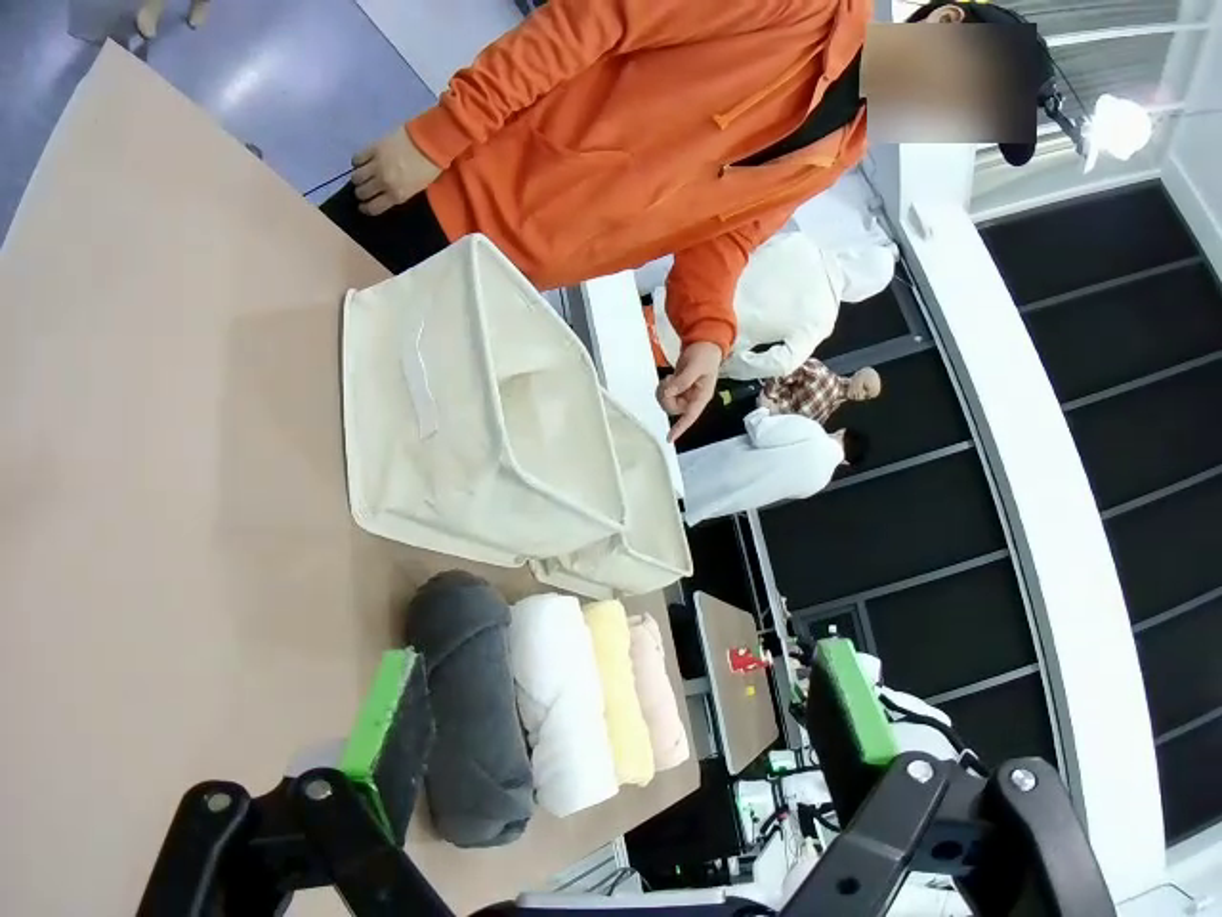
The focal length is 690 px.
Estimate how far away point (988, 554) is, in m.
3.862
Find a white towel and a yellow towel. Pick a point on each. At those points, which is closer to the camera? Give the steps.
White towel: pixel (558, 682), depth ≈ 62.3 cm
Yellow towel: pixel (613, 644), depth ≈ 76.3 cm
Comparison: 62.3 < 76.3
Closer: white towel
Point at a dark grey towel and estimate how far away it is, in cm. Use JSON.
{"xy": [478, 778], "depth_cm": 45.0}
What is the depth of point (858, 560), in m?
4.231
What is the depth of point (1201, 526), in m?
3.055
